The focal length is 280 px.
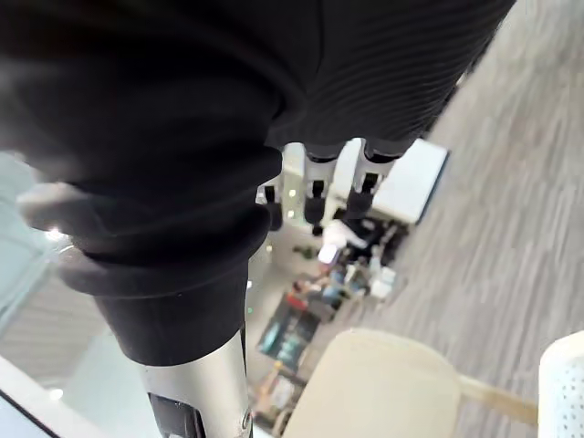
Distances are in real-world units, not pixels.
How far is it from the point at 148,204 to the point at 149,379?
0.065m

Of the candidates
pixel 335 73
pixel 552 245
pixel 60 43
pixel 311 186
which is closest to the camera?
pixel 60 43

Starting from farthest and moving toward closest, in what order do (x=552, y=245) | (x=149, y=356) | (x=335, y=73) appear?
(x=552, y=245) > (x=149, y=356) > (x=335, y=73)

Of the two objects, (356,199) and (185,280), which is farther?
(356,199)

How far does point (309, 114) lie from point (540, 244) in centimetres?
148.4

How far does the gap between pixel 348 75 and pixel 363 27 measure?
0.011 m

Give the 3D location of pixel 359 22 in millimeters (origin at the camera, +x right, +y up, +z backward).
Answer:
(13, 37, -49)

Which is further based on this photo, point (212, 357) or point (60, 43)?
point (212, 357)

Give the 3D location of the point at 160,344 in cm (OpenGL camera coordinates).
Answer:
(-3.6, -3.3, -7.8)

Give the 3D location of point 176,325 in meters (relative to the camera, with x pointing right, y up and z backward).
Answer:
(-0.030, -0.026, -0.076)

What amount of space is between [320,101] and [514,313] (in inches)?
55.90

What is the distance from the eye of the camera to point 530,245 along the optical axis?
1.172 meters

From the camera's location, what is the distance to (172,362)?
0.083 m

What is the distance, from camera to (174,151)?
0.158 ft

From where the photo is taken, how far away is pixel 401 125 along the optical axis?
0.084 metres

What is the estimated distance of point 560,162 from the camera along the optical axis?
1.204 m

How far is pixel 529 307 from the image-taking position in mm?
1044

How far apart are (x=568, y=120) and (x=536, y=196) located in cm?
39.5

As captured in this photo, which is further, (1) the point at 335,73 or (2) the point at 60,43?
(1) the point at 335,73

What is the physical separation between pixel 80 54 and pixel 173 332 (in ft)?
0.218

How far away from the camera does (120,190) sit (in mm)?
48

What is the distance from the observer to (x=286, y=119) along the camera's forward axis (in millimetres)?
62

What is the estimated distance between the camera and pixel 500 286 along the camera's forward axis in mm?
1221
